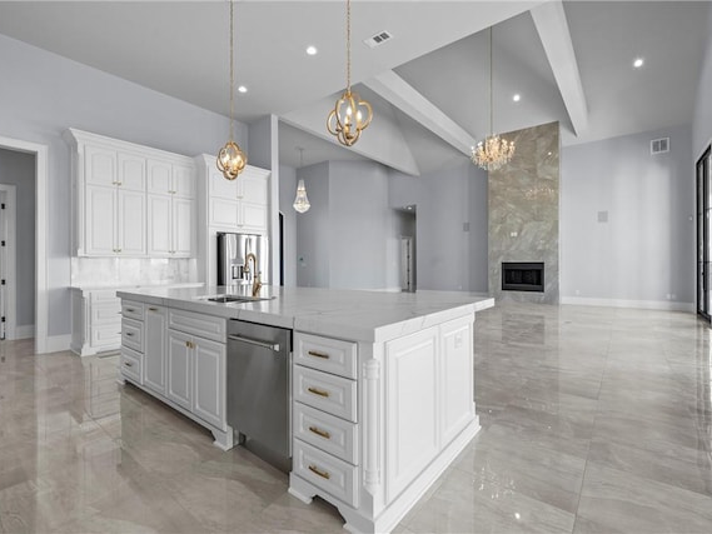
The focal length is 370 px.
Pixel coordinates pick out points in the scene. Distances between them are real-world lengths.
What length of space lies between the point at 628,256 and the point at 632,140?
2536 millimetres

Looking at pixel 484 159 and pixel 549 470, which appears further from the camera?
pixel 484 159

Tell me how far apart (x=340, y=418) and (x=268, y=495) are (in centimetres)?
58

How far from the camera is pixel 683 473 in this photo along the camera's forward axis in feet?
6.30

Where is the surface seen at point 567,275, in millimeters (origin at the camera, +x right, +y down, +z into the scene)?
(5037, 209, 9056)

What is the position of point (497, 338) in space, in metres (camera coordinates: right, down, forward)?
(1.93, 0.98, 5.16)

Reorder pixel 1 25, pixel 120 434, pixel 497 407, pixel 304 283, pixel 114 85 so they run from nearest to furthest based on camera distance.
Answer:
1. pixel 120 434
2. pixel 497 407
3. pixel 1 25
4. pixel 114 85
5. pixel 304 283

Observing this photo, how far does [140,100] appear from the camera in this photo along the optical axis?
5.25m

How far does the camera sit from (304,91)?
5481 millimetres

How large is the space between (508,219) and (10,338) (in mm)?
9888

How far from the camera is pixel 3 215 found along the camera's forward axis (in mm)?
5246

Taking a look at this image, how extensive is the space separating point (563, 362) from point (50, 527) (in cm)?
423

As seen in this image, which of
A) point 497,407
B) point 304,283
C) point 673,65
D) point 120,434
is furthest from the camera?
point 304,283

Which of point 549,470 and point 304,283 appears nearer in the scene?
point 549,470

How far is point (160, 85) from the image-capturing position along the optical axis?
17.1 feet

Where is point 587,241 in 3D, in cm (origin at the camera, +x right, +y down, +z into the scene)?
(535, -58, 880)

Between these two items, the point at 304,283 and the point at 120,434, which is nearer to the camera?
the point at 120,434

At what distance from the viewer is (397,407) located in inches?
62.2

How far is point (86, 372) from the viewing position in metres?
3.61

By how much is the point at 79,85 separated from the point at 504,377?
611cm

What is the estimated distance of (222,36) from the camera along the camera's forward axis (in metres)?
4.10

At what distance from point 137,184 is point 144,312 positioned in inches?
111

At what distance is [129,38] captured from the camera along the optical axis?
410 centimetres
